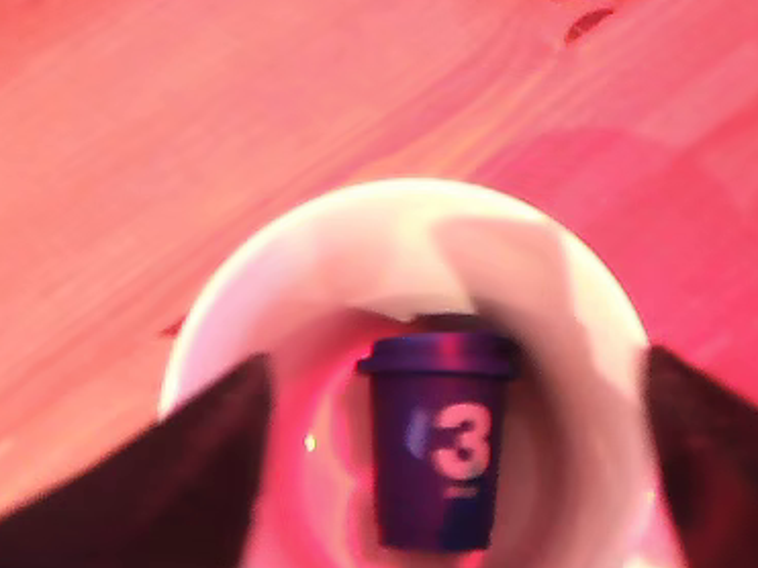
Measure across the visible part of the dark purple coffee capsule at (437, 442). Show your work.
Actual size ≈ 4.3 cm
Opposite edges: (437, 334), (437, 552)
Size in pixels = 552 - 334 = 218 px
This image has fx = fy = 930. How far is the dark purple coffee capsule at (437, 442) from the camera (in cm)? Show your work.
Depth = focal length · actual size / size in pixels = 930 · 4.3 / 218 = 18.3 cm
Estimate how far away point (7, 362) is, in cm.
23.2
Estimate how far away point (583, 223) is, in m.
0.247
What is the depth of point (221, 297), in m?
0.160
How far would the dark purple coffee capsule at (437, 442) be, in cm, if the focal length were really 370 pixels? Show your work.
Depth = focal length · actual size / size in pixels = 370 · 4.3 / 218 = 7.3 cm
